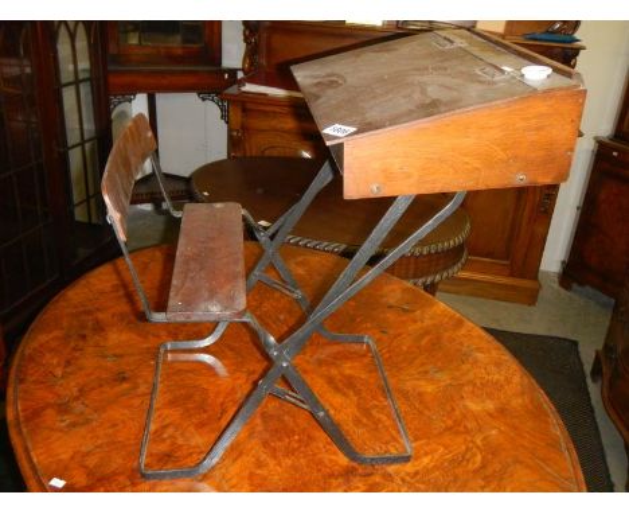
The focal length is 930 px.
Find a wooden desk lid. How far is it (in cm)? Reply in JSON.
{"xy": [442, 113], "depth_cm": 144.8}
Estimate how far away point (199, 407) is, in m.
1.708
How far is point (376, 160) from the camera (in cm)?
146.3
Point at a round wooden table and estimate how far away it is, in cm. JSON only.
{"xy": [281, 437], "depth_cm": 164.4}
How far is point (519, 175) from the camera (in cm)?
147.6
